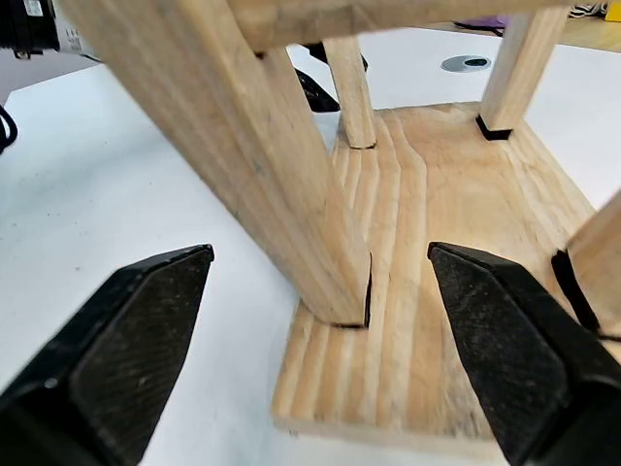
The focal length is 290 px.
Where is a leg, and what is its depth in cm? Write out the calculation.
Pixel: (342, 50)
Opposite edges: (338, 95), (366, 88)
Size in pixels = √((366 - 338)² + (95 - 88)²) = 29 px
True size ≈ 2.1 cm
Depth = focal length · true size / size in pixels = 290 · 2.1 / 29 = 21.0 cm
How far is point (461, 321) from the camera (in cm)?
7.9
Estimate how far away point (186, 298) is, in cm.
8.1
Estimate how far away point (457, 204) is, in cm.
16.7
